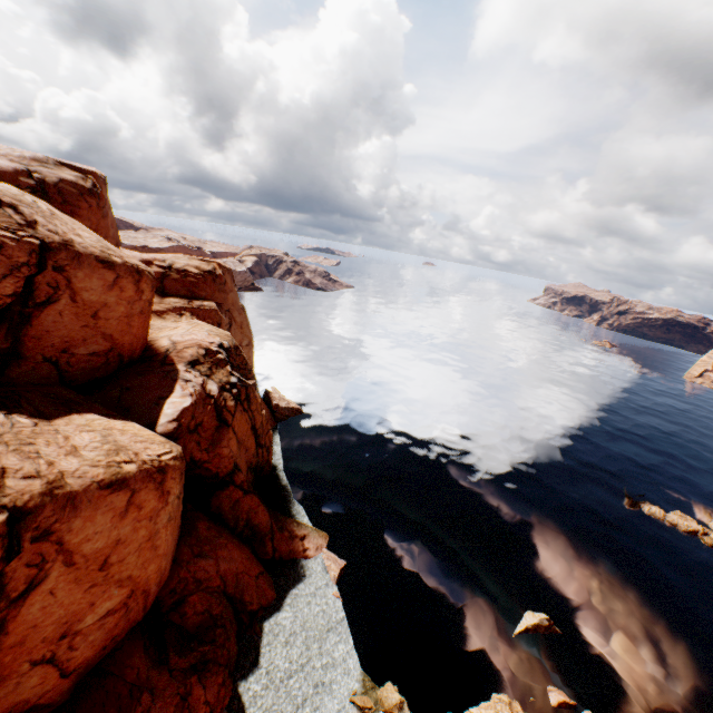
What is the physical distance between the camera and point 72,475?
1602 cm

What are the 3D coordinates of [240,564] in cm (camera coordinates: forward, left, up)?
(2464, 805, -1436)

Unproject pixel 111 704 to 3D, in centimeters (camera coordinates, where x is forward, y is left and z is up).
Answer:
(1697, 1164, -1657)

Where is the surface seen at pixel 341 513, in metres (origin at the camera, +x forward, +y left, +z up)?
(36.34, 1.53, -15.96)

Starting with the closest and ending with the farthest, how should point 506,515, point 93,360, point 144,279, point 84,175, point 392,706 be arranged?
1. point 392,706
2. point 93,360
3. point 144,279
4. point 84,175
5. point 506,515

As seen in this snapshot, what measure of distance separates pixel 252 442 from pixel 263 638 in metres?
15.3

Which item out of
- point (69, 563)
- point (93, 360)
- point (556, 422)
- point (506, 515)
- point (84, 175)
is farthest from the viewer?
point (556, 422)

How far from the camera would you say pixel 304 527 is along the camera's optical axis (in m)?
32.4

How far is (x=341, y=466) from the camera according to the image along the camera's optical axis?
4325cm

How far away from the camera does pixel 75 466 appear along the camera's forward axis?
53.7ft

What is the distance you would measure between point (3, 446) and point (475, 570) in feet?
114

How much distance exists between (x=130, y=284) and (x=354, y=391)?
137 ft

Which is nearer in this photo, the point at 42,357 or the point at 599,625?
the point at 42,357

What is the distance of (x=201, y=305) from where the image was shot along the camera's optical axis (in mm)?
44281

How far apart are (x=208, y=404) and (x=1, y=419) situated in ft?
40.3

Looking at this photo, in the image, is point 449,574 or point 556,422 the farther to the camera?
point 556,422

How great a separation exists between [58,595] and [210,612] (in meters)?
8.45

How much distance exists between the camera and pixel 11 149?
27.1 meters

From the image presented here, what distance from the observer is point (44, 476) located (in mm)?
15188

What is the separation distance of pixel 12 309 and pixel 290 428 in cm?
3290

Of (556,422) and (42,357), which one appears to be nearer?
(42,357)

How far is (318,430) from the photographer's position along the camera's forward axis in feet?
163

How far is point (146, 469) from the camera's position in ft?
61.8
